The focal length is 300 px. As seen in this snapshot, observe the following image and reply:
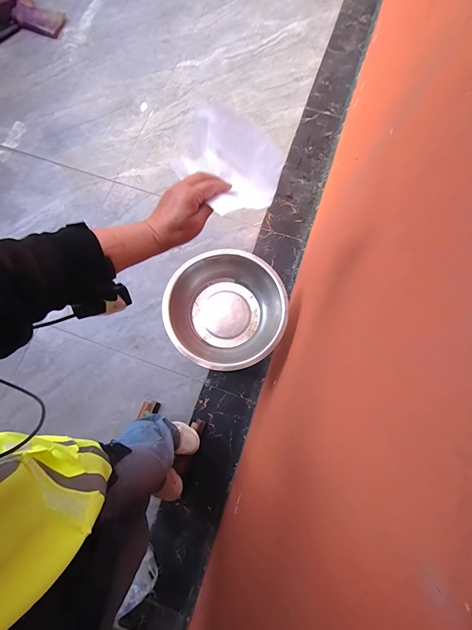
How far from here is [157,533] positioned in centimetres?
120.3

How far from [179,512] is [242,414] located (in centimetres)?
45.1

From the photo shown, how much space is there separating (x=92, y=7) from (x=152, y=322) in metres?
2.216

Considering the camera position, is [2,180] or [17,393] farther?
[2,180]

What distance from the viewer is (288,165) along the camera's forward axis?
5.304 feet

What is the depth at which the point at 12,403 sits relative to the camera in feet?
4.166

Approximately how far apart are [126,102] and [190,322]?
61.64 inches

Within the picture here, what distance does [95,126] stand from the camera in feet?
5.486

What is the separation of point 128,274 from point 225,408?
769 millimetres

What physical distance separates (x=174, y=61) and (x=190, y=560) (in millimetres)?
2499

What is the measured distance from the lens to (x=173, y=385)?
52.71 inches

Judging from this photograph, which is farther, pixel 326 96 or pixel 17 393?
pixel 326 96

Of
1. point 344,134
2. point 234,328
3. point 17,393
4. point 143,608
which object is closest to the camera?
point 234,328

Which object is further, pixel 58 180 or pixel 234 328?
pixel 58 180

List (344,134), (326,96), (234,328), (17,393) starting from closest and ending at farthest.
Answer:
(234,328) < (17,393) < (344,134) < (326,96)

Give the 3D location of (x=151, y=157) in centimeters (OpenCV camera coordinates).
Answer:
(-45.9, -84.7, 161.4)

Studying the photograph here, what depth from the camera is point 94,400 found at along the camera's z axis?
130.3 centimetres

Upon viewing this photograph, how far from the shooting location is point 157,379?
1344 mm

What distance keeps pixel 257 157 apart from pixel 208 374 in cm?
108.3

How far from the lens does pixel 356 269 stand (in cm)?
53.3

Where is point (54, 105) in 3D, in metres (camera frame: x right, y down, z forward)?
(-1.037, -1.196, 1.680)

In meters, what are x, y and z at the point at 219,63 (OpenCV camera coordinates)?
(-0.100, -1.455, 1.734)

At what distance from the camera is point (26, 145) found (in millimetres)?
1656
